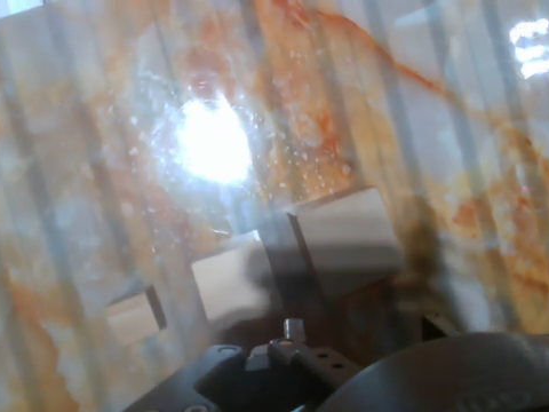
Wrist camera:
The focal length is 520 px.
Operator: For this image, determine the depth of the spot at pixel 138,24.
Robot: About 38.0 centimeters
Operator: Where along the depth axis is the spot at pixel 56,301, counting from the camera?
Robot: About 37.9 centimeters
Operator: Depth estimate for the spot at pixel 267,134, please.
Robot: About 38.9 centimeters
